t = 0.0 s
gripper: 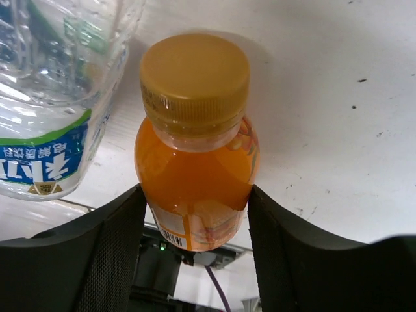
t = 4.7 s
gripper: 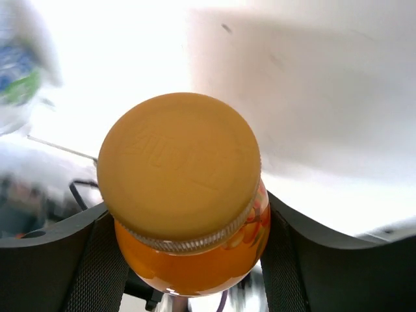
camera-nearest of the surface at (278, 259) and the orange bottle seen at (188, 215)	The orange bottle seen at (188, 215).
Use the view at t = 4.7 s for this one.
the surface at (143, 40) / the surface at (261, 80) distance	6.7 cm.
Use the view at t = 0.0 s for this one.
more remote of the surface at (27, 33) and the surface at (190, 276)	The surface at (190, 276).
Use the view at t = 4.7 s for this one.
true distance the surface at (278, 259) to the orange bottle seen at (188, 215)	4.4 cm.
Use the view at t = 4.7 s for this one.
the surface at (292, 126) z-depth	16.0 cm.
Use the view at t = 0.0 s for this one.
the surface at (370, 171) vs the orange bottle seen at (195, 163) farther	The surface at (370, 171).
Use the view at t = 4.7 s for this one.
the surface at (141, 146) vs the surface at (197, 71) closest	The surface at (141, 146).
